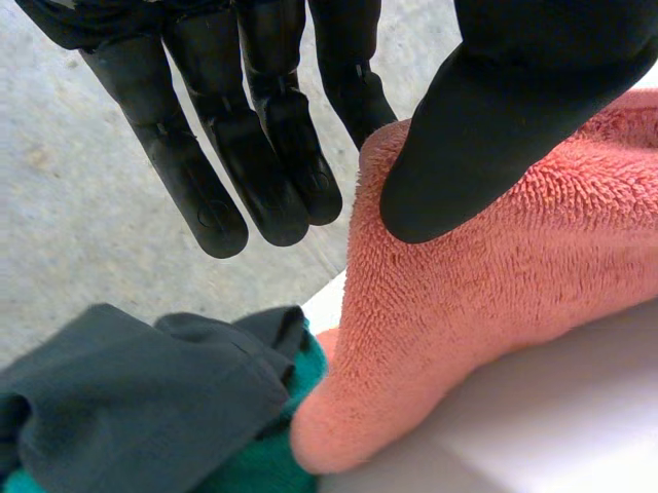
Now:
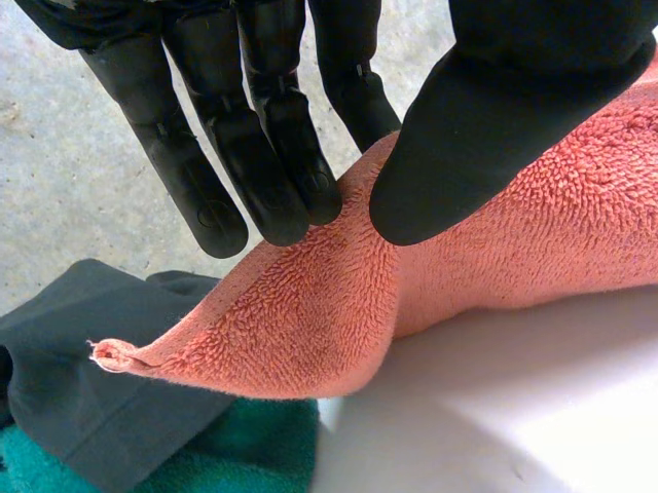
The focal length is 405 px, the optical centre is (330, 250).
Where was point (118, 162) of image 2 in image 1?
[136, 201]
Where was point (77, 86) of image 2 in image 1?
[101, 130]
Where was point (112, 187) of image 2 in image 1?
[128, 224]
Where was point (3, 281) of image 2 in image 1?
[18, 315]
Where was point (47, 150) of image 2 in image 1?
[69, 188]
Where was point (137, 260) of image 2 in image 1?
[148, 295]
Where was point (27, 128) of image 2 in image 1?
[52, 168]
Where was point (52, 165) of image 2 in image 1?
[73, 203]
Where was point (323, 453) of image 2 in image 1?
out of view
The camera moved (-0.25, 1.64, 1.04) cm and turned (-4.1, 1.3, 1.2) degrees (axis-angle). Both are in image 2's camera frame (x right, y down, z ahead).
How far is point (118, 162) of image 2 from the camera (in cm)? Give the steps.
Match in image 1: (136, 201)
Lens distortion: small
Corrected for the turn = (136, 201) rotated by (4.1, -1.3, -1.2) degrees = (121, 175)
Disparity in y = 175 - 162 = 13 px
Pixels from centre = 175 - 250 = -75 px
Depth = (focal length * move down - pixels from centre * move ahead) / disparity = (405 * 1.64 - (-75) * 1.04) / 13 = (664.2 - (-78)) / 13 = 742.2 / 13 = 57.1 cm
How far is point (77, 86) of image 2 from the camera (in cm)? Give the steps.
Match in image 1: (101, 130)
Lens distortion: small
Corrected for the turn = (101, 130) rotated by (4.1, -1.3, -1.2) degrees = (80, 101)
Disparity in y = 101 - 86 = 15 px
Pixels from centre = 101 - 250 = -149 px
Depth = (focal length * move down - pixels from centre * move ahead) / disparity = (405 * 1.64 - (-149) * 1.04) / 15 = (664.2 - (-154.96)) / 15 = 819.16 / 15 = 54.6 cm
